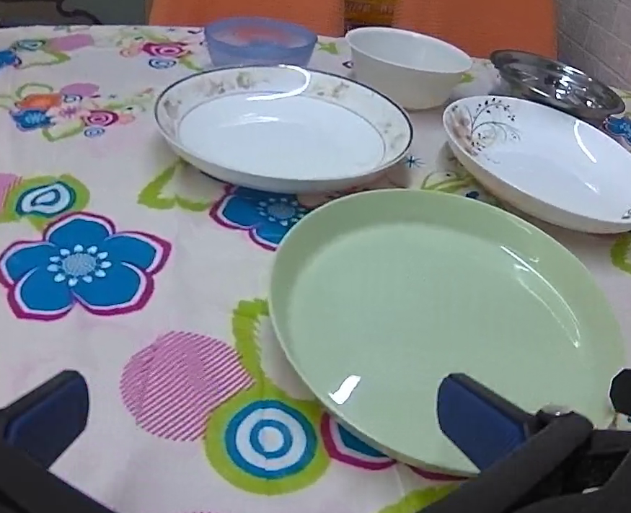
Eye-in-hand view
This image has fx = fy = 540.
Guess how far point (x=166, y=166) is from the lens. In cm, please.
33.2 cm
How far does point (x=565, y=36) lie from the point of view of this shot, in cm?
116.6 cm
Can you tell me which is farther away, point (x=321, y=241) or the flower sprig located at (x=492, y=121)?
The flower sprig located at (x=492, y=121)
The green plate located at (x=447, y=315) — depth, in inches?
10.2 in
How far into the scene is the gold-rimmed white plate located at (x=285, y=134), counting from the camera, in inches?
14.9 in
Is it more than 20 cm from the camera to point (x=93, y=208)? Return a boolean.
True
